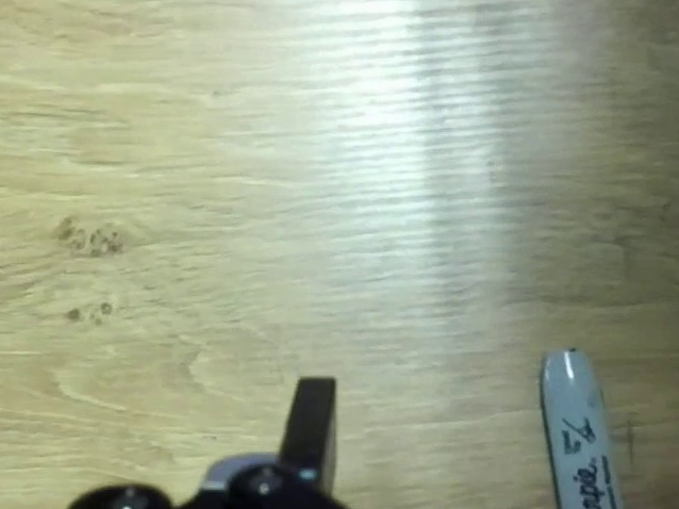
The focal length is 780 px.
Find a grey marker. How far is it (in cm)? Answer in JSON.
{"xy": [573, 398], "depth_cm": 26.0}
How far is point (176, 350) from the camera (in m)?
0.275
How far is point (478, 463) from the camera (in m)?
0.268
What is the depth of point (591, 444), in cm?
25.6
